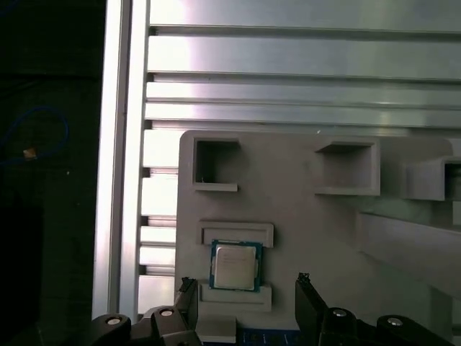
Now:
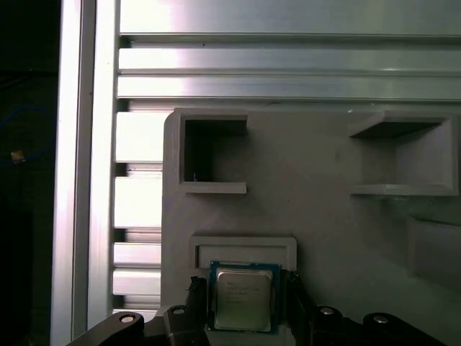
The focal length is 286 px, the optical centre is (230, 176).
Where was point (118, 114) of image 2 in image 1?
[145, 131]
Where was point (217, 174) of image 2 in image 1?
[218, 176]
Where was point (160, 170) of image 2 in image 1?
[175, 173]
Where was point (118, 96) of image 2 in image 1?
[145, 117]
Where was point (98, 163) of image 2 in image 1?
[129, 167]
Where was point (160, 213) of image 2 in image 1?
[175, 204]
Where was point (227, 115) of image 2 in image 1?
[225, 138]
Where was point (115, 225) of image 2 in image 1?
[142, 214]
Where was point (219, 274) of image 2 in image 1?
[218, 248]
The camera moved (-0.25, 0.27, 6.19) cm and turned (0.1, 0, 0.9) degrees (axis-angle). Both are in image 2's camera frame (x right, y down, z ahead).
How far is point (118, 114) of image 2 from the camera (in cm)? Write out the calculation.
Match in image 1: (145, 131)
Lens distortion: small
Corrected for the turn = (145, 131) rotated by (-0.1, 0, -0.9) degrees = (144, 133)
Disparity in x = 144 - 118 = 26 px
Pixels from centre = 144 - 230 = -86 px
Depth = (focal length * move right - pixels from centre * move ahead) / disparity = (286 * (-0.25) - (-86) * 6.19) / 26 = (-71.5 - (-532.34)) / 26 = 460.84 / 26 = 17.7 cm
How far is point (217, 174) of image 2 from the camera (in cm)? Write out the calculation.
Match in image 1: (218, 176)
Lens distortion: small
Corrected for the turn = (218, 176) rotated by (-0.1, 0, -0.9) degrees = (218, 177)
Disparity in y = 177 - 174 = 3 px, too small to triangulate
Depth ≈ 16.6 cm
